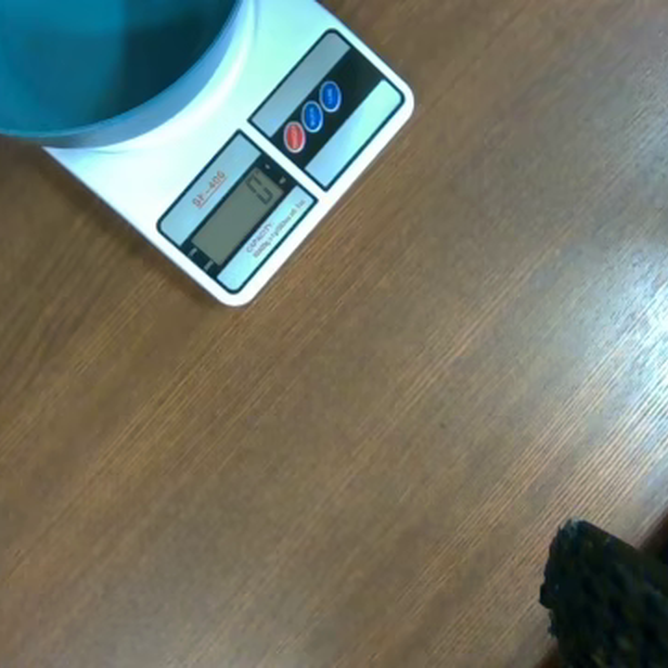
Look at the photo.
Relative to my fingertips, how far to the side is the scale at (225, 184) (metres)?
left by 0.027 metres
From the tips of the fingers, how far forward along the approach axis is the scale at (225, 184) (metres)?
0.246 metres
